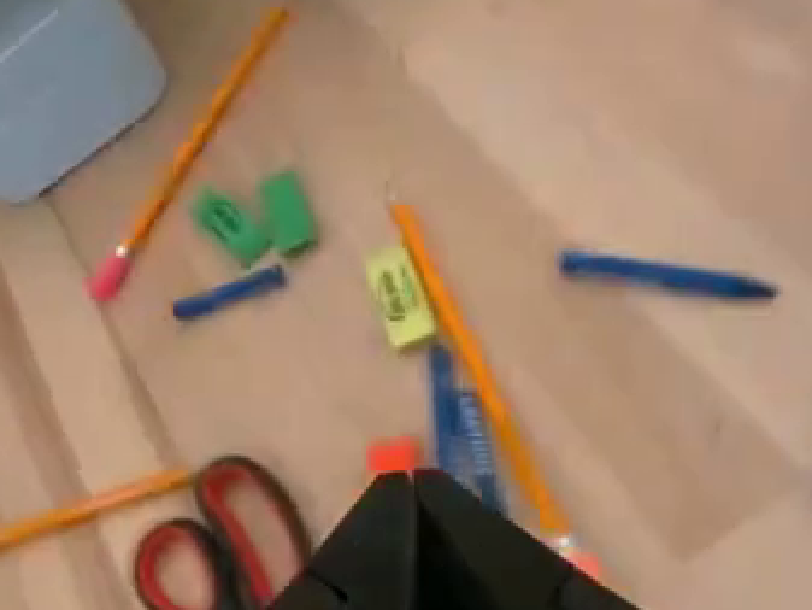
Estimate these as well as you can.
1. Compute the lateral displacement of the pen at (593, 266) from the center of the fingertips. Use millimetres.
Right: 89 millimetres
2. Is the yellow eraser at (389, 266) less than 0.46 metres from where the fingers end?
Yes
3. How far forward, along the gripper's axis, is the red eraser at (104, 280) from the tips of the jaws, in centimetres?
Approx. 28.9 centimetres
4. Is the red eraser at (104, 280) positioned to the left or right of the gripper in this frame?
Left
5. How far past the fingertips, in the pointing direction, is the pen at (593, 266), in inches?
Approx. 7.7 inches
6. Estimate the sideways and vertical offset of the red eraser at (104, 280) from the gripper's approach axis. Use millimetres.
Left: 126 millimetres; down: 41 millimetres
